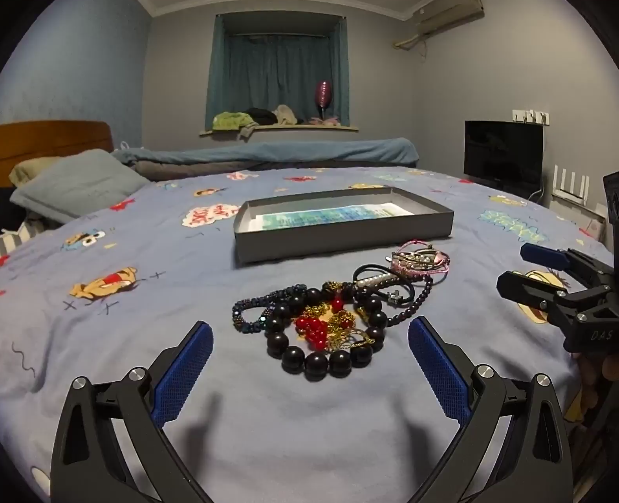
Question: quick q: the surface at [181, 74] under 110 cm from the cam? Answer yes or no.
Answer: no

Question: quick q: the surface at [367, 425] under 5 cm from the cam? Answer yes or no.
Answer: no

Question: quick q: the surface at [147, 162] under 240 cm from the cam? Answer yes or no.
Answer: yes

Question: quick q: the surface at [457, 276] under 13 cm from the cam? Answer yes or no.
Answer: no

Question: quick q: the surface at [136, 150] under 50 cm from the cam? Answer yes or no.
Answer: no

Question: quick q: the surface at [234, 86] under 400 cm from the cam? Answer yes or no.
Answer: yes

